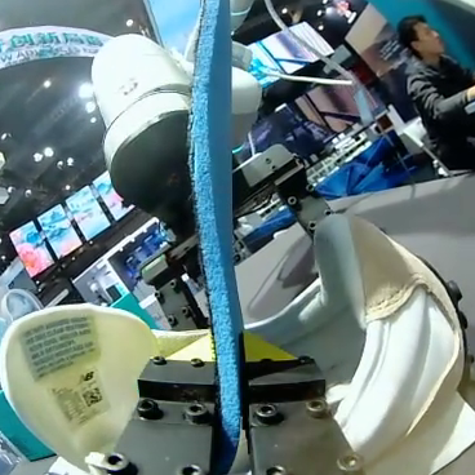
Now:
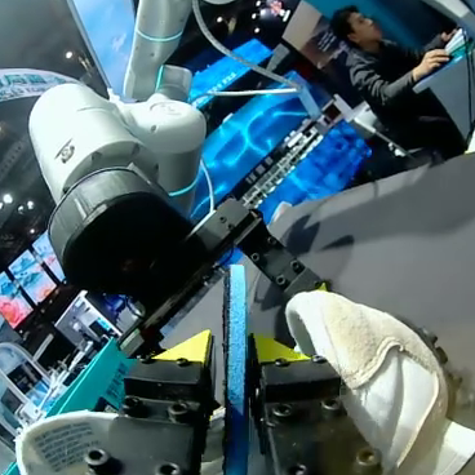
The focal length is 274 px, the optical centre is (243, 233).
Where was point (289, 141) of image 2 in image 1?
[337, 143]
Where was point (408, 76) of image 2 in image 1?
[462, 95]
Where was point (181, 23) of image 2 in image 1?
[249, 1]
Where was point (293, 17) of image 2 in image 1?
[359, 20]
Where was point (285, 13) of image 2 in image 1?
[351, 15]
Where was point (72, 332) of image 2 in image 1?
[88, 291]
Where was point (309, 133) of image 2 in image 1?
[358, 137]
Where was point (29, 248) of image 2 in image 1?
[61, 203]
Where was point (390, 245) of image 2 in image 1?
[419, 240]
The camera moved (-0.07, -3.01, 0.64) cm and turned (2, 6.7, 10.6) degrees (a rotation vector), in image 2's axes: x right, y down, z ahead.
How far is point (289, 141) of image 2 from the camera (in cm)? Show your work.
Same point in image 1: (337, 143)
Lens distortion: too large to triangulate
Depth by eye ≈ 247.4 cm
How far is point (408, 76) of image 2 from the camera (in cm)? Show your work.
Same point in image 1: (462, 95)
Lens distortion: too large to triangulate
Depth by eye ≈ 83.7 cm
